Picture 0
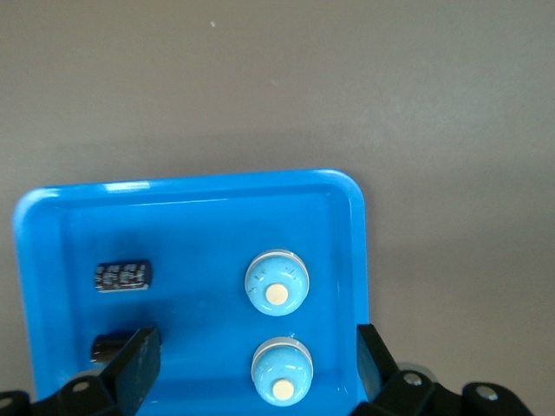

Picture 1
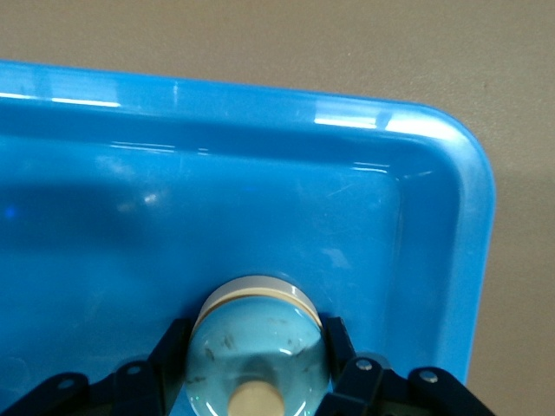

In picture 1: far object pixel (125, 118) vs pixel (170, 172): Pixel (170, 172)
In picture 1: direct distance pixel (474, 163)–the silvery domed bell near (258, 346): 10.3 centimeters
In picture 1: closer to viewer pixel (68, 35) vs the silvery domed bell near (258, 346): The silvery domed bell near (258, 346)
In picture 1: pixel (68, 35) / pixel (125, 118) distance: 5.9 centimeters
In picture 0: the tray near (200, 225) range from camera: 34.4 centimeters
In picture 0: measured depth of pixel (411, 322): 35.5 centimeters
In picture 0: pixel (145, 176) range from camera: 34.2 centimeters
